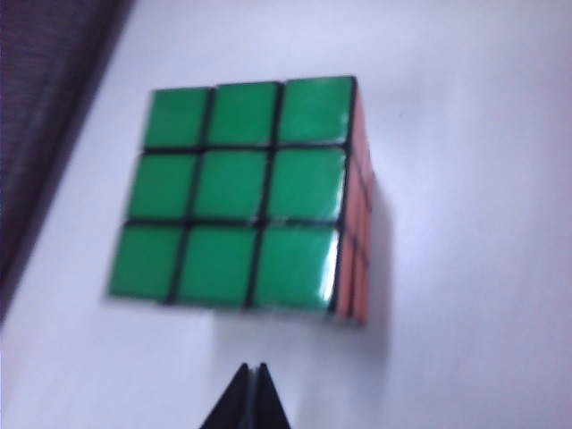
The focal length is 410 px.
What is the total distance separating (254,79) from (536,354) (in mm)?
147

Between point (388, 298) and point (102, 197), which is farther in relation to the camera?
point (102, 197)

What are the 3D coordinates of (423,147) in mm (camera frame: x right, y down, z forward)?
(48, -24, 148)

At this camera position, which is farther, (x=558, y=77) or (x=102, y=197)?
(x=102, y=197)

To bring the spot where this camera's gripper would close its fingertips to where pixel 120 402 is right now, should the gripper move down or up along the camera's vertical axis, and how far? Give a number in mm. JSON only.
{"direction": "down", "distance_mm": 33}

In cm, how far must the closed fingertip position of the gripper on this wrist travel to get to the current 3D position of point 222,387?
5.4

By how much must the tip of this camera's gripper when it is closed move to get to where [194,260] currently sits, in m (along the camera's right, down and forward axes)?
(-0.014, -0.026, 0.001)

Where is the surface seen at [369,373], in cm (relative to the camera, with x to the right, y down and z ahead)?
(2.5, 5.1, 13.0)

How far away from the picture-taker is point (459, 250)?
133 millimetres

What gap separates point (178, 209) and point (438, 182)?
0.296 ft

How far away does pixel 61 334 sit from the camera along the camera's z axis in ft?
0.550

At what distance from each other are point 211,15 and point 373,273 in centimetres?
14.9

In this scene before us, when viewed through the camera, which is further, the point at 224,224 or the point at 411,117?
the point at 411,117

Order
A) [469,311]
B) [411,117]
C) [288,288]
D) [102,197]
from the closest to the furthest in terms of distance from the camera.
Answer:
1. [288,288]
2. [469,311]
3. [411,117]
4. [102,197]

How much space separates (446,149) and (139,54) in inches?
6.14

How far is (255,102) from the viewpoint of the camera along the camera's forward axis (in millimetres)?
106

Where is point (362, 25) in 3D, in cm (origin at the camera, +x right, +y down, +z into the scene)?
(3.0, -7.9, 17.3)

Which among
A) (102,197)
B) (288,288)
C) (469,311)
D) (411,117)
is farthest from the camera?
(102,197)

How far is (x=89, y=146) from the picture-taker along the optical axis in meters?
0.196

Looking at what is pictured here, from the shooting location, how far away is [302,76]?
173mm

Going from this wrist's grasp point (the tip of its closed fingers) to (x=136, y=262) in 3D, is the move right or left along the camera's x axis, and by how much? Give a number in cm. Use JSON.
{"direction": "left", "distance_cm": 2.9}

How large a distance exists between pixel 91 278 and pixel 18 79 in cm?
10.4

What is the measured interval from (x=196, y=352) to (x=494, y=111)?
138 mm

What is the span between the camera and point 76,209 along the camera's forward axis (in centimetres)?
18.6

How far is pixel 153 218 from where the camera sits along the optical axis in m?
0.103

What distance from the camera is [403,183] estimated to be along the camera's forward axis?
14.6 cm

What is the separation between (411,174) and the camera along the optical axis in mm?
146
